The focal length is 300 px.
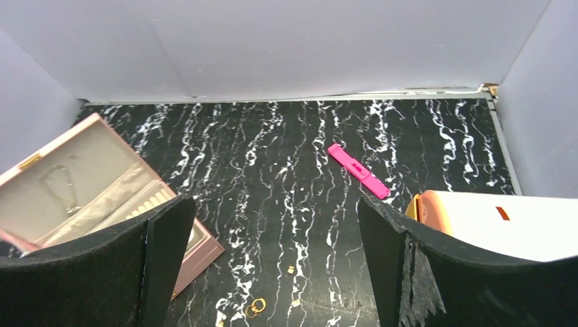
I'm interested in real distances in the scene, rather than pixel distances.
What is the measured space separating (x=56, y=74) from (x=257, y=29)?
623mm

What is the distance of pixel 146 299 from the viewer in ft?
0.322

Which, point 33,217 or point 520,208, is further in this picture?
point 33,217

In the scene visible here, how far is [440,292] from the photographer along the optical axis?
0.231ft

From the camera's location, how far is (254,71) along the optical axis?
737 millimetres

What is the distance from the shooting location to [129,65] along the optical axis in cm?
76.3

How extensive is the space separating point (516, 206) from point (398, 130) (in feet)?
1.223

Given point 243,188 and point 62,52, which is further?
point 62,52

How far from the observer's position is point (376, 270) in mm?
121

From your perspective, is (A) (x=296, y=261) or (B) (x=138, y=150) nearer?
(A) (x=296, y=261)

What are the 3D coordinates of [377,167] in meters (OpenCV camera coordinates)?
(0.188, 0.003, 0.626)

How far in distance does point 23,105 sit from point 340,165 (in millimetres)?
842

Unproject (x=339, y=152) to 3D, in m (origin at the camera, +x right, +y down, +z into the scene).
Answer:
(0.111, -0.031, 0.651)

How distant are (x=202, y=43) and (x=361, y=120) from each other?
415 millimetres

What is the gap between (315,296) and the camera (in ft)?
1.670

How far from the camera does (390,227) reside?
0.103 metres

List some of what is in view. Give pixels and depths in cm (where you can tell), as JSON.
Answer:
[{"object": "rings", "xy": [255, 307]}, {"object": "table", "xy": [274, 204], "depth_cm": 61.6}, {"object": "stud", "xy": [292, 270], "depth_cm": 53.7}]

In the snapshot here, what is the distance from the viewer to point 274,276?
53.7cm
